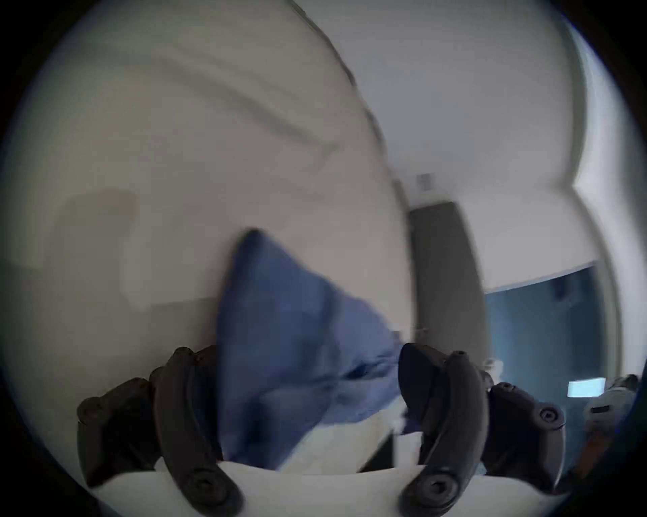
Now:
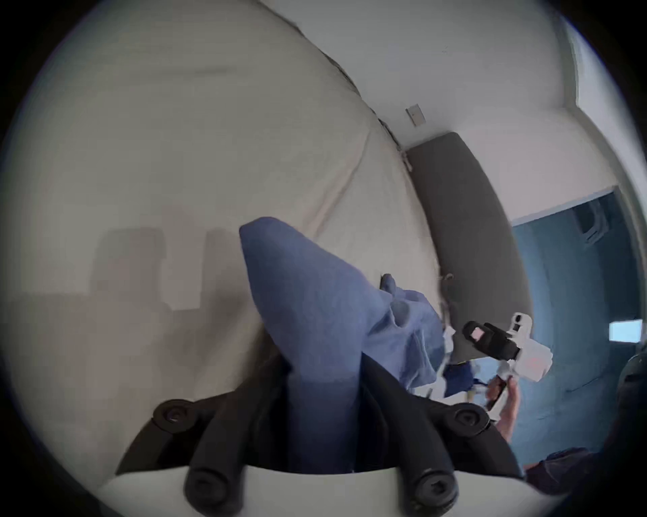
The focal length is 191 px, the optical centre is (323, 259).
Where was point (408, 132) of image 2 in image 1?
[414, 193]
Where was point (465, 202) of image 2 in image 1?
[451, 267]
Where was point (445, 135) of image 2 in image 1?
[446, 203]
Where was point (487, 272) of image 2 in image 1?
[459, 331]
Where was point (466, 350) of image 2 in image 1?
hidden
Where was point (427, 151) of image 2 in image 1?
[427, 214]
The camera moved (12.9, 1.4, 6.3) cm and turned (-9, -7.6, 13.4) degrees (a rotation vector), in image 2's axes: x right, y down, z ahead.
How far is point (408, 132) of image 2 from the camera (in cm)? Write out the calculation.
Match in image 1: (414, 193)
Lens distortion: too large to triangulate
Depth ≈ 114.0 cm
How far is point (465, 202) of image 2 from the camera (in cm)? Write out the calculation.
Match in image 1: (451, 267)
Lens distortion: too large to triangulate
Depth ≈ 89.9 cm
